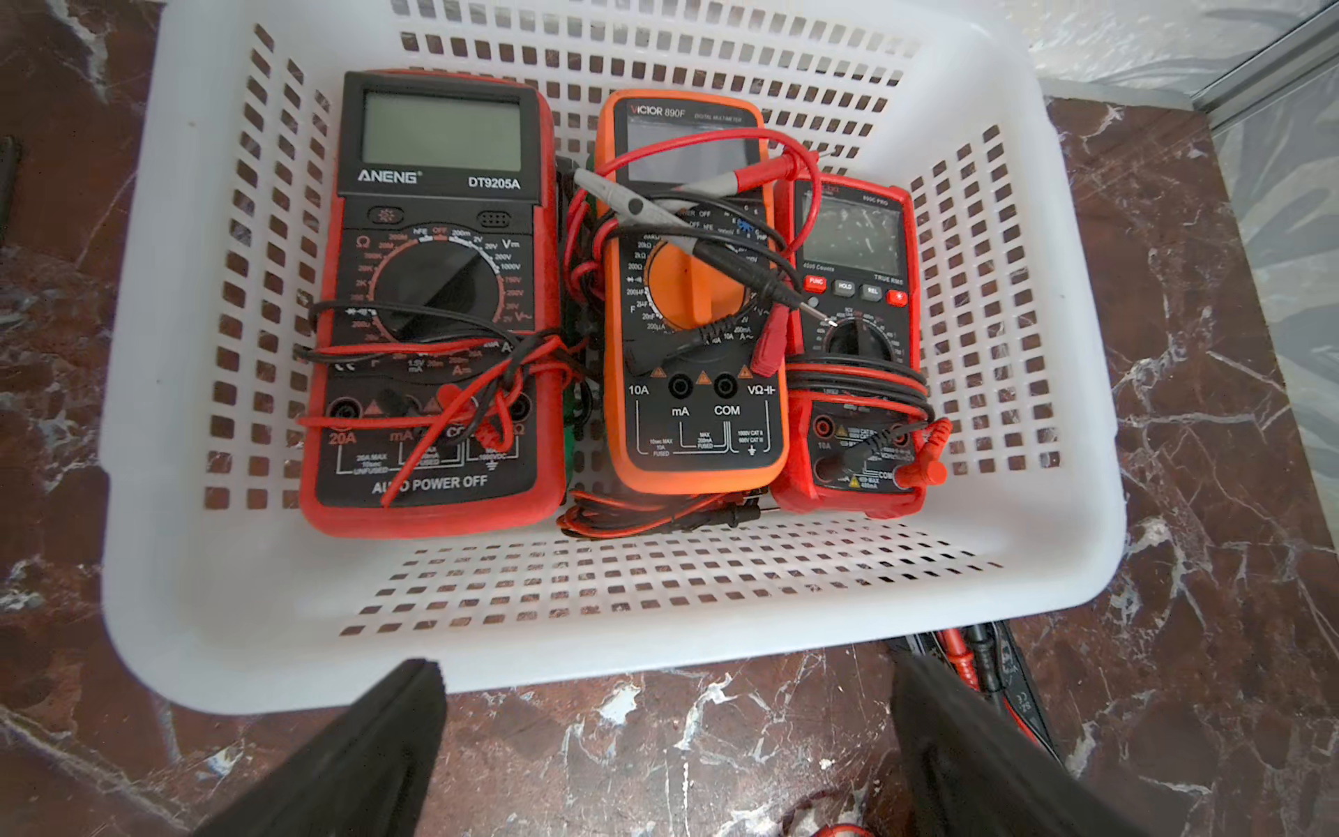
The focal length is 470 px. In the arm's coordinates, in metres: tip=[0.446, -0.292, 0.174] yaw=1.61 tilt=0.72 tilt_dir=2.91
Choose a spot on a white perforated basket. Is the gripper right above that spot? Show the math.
White perforated basket: at (258, 614)
Spot straight below the gripper: (627, 627)
Offset right in the image ≈ -0.110 m
Offset up in the image ≈ 0.005 m
Image right, in the arm's axes = (cos(yaw), sin(yaw)) = (cos(1.61), sin(1.61)) = (-0.039, 0.999)
Image up, in the arm's axes = (-sin(yaw), cos(yaw)) = (-0.999, -0.039)
Move = offset right × image right + offset up × image up = -0.110 × (-0.039, 0.999) + 0.005 × (-0.999, -0.039) = (-0.001, -0.110) m
New position = tip + move = (0.446, -0.292) + (-0.001, -0.110) = (0.445, -0.402) m
Length of the move = √((-0.001)² + (-0.110)²) = 0.110 m
Lined up (within 0.02 m)? 0.110 ≥ 0.02, so no
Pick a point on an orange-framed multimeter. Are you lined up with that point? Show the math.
Orange-framed multimeter: at (443, 213)
Spot straight below the gripper: (627, 627)
Offset right in the image ≈ -0.072 m
Offset up in the image ≈ 0.144 m
Image right, in the arm's axes = (cos(yaw), sin(yaw)) = (cos(1.61), sin(1.61)) = (-0.039, 0.999)
Image up, in the arm's axes = (-sin(yaw), cos(yaw)) = (-0.999, -0.039)
Move = offset right × image right + offset up × image up = -0.072 × (-0.039, 0.999) + 0.144 × (-0.999, -0.039) = (-0.141, -0.078) m
New position = tip + move = (0.446, -0.292) + (-0.141, -0.078) = (0.305, -0.370) m
Length of the move = √((-0.141)² + (-0.078)²) = 0.161 m
Lined up (within 0.02 m)? 0.161 ≥ 0.02, so no
